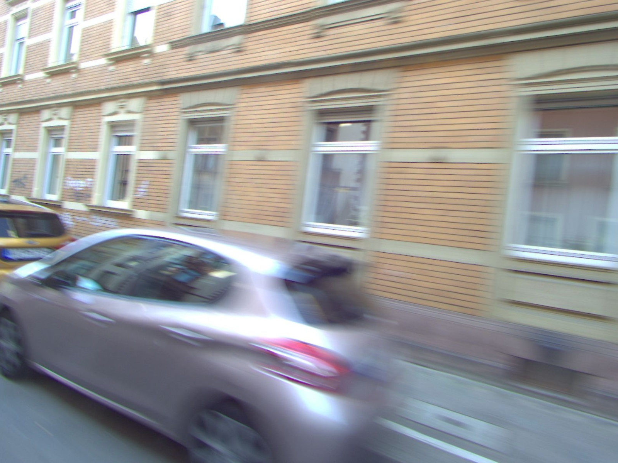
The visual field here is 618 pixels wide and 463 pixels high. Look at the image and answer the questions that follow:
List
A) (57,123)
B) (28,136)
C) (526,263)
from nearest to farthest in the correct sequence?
(526,263), (57,123), (28,136)

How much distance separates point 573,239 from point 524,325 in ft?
4.04

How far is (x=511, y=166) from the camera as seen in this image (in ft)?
15.7

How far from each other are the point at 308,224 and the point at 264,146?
160 cm

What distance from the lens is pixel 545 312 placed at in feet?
14.7

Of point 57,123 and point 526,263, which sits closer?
point 526,263

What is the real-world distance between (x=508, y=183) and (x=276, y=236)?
3.55m

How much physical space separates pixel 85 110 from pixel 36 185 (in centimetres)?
286

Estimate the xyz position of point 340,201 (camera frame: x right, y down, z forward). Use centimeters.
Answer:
(53, -49, 658)

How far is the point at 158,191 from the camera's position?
8.16 metres

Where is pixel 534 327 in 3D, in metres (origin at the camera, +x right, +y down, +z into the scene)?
(2.68, 1.11, 4.51)

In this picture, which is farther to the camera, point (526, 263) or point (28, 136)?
point (28, 136)

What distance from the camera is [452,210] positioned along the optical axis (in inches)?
201

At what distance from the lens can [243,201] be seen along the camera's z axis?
694 cm

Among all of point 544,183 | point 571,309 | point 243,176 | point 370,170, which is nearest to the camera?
point 571,309

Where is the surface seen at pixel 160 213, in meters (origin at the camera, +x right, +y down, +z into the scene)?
(-3.12, -0.37, 8.04)

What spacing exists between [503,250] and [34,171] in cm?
1223

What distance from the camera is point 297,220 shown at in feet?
20.8

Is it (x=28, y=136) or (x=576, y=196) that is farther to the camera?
(x=28, y=136)

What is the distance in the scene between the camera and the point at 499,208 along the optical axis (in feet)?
15.7

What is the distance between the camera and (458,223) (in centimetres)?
505

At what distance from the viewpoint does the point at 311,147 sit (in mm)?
6378

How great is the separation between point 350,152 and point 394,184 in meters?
1.02
